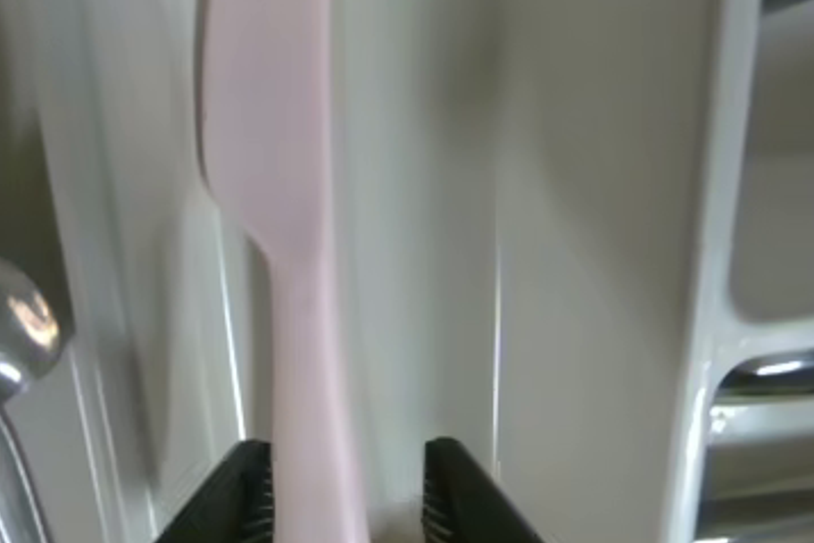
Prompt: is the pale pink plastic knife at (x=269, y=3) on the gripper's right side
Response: no

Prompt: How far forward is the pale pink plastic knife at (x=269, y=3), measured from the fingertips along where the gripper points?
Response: Around 5.5 centimetres forward.

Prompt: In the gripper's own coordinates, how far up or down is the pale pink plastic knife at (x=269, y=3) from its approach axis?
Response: It's 5.0 centimetres up.

